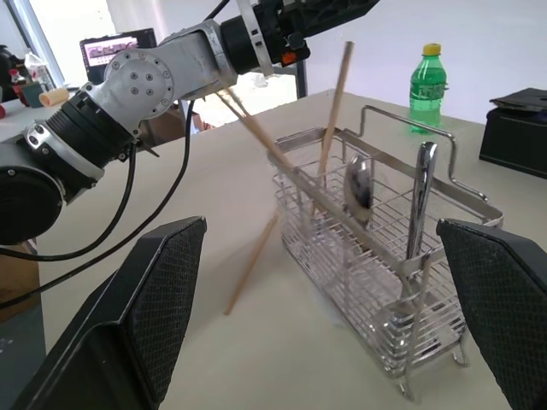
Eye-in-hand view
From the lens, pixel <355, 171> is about 27 cm away.
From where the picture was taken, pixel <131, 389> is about 6 cm away.
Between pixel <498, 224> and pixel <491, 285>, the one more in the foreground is pixel <491, 285>.
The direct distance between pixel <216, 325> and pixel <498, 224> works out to 26 cm.
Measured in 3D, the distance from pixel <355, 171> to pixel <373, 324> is 14 cm.
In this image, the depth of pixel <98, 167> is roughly 28 cm.
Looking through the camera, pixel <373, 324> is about 30 cm away.
